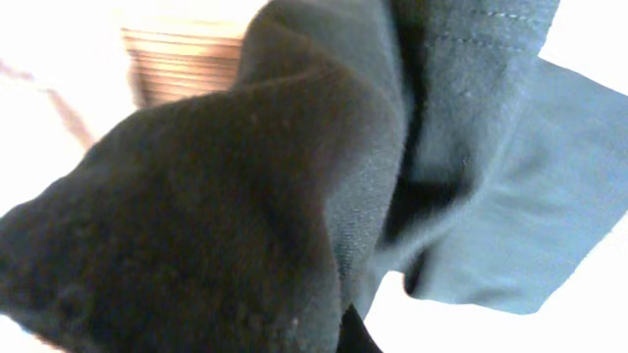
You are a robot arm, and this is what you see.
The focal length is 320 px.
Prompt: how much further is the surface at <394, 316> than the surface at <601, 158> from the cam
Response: roughly 6.4 centimetres

